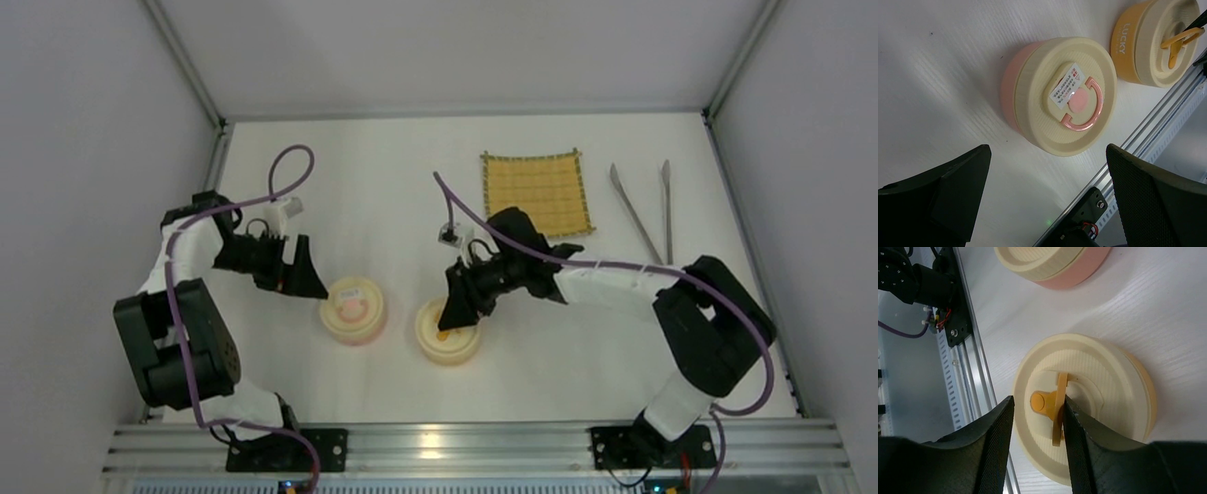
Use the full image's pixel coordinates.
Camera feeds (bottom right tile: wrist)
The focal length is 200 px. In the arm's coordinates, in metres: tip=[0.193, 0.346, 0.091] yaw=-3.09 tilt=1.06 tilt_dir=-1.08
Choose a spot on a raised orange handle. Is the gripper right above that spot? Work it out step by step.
Raised orange handle: pixel (1059, 411)
Spot straight below the gripper: (1049, 397)
Gap right in the picture ≈ 0.016 m
Gap up in the picture ≈ -0.009 m
Picture right, in the arm's axes = (cos(yaw), sin(yaw)) = (cos(-3.09), sin(-3.09)) = (-0.999, -0.052)
Picture up, in the arm's axes = (-sin(yaw), cos(yaw)) = (0.052, -0.999)
Move = gap right × picture right + gap up × picture up = 0.016 × (-0.999, -0.052) + (-0.009) × (0.052, -0.999) = (-0.016, 0.008) m
New position = tip + move = (0.193, 0.346) + (-0.016, 0.008) = (0.177, 0.354) m
Length of the move = √((-0.016)² + 0.008²) = 0.018 m
Lined up (within 0.02 m)? 0.018 < 0.02, so yes
